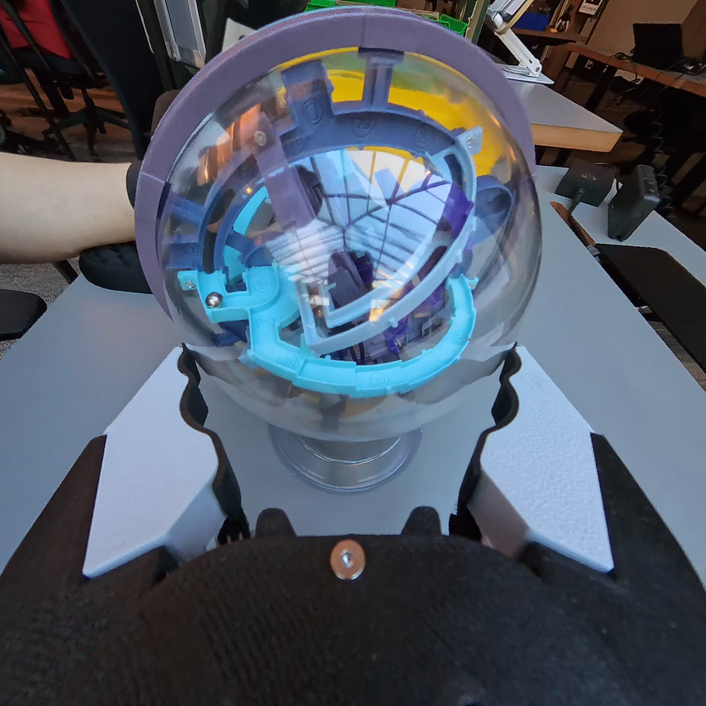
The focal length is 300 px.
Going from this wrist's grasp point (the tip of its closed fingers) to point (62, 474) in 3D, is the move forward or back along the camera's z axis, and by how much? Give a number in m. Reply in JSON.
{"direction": "forward", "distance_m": 0.029}

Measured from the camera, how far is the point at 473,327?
9.3 cm

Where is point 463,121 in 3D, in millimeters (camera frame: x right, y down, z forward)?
(32, -68, 87)

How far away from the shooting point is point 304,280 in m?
0.089

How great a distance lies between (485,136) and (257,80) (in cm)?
6.7

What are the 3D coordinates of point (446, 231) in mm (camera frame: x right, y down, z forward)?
(28, -36, 88)

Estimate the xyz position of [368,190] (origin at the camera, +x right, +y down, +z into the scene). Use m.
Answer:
(0.005, -0.048, 0.088)

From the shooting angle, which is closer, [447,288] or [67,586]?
[67,586]

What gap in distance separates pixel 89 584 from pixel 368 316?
7.9 centimetres

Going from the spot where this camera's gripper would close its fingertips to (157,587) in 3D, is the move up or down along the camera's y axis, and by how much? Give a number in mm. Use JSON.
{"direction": "down", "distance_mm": 50}

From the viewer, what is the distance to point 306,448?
19.9 centimetres

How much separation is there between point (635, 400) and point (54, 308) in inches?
20.02

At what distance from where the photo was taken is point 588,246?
1.337 feet

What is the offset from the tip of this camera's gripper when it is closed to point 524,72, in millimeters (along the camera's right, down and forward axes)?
(488, -783, 687)

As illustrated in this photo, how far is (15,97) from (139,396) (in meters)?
4.140

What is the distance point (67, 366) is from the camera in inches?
9.01

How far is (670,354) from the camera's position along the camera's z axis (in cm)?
28.4

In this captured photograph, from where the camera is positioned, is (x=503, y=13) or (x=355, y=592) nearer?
(x=355, y=592)

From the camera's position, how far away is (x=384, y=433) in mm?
111

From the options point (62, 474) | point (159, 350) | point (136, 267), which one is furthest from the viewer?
point (136, 267)

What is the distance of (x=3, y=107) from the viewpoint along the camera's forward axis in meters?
2.306

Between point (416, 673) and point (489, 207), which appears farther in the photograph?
point (489, 207)

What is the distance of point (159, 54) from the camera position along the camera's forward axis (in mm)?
526

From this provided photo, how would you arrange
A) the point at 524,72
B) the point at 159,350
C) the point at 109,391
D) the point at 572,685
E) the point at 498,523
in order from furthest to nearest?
the point at 524,72, the point at 159,350, the point at 109,391, the point at 498,523, the point at 572,685

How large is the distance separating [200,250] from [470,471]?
0.102 m

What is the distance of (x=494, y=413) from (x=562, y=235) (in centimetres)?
42.3

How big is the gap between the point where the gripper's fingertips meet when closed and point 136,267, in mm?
243
